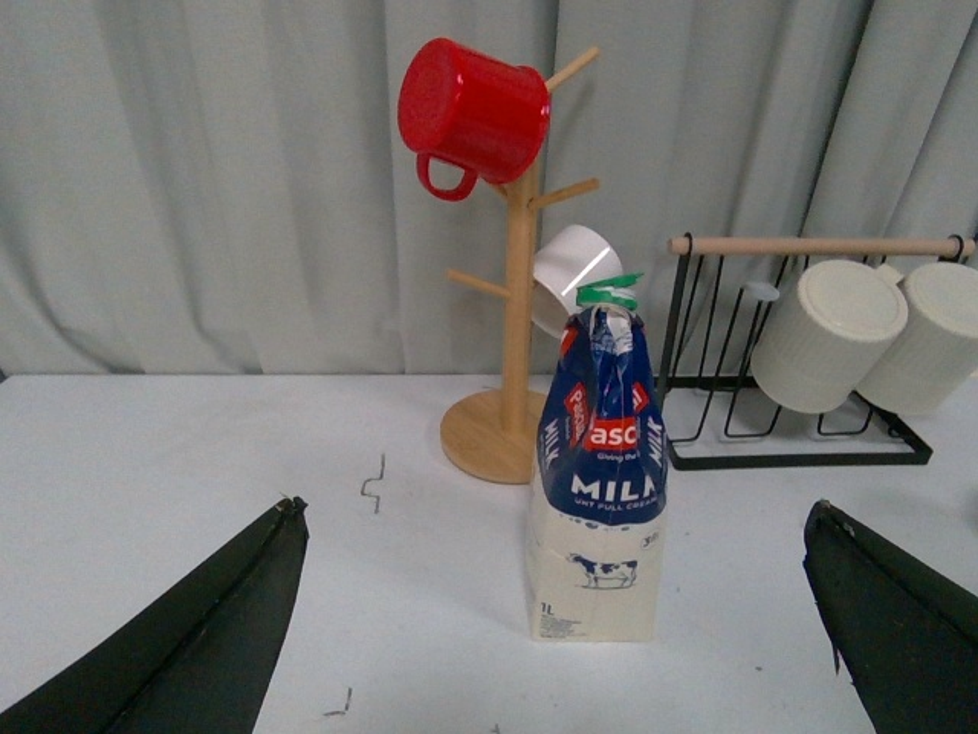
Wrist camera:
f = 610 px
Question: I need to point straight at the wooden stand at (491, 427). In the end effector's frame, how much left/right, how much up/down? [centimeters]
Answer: left: 0.6 cm and down: 23.4 cm

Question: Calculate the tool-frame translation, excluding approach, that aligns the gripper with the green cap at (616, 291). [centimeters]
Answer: right: 5.3 cm and down: 4.3 cm

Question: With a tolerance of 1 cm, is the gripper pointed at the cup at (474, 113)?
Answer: no

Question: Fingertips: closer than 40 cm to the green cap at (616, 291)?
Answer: yes

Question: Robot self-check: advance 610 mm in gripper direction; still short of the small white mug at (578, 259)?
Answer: no

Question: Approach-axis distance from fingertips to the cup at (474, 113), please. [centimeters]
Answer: about 29.7 cm

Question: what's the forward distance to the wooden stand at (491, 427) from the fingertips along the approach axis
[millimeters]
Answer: about 361 mm

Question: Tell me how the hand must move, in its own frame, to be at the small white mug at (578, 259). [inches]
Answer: right: 2.4 in, down: 3.5 in and forward: 14.9 in

